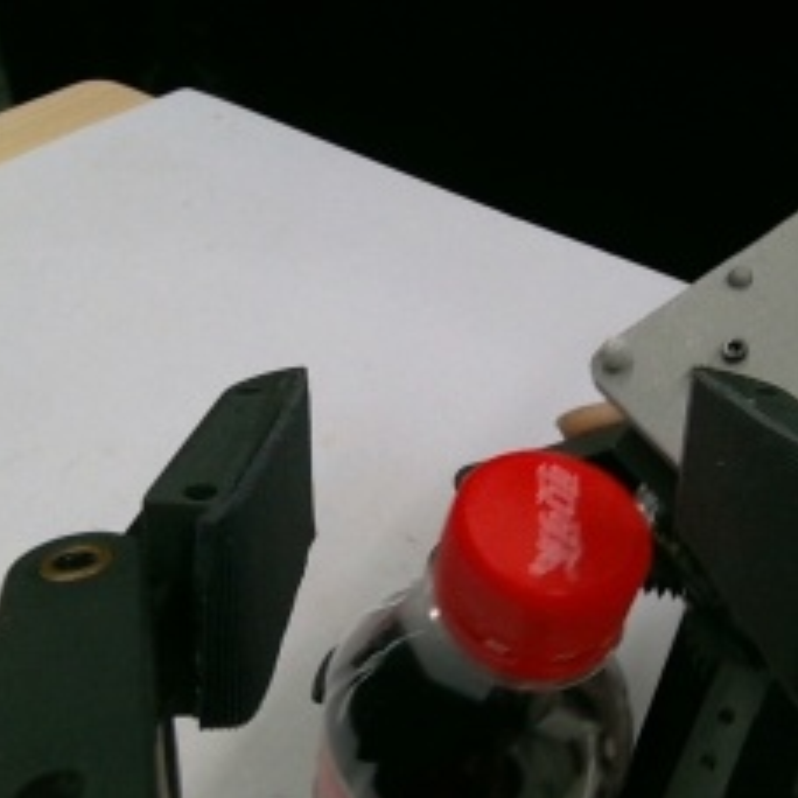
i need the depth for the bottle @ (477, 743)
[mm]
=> 123 millimeters
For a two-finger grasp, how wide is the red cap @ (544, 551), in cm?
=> 2.9 centimeters
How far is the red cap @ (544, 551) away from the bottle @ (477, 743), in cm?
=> 3.7 centimeters
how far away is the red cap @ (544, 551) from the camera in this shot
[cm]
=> 11.2 centimeters
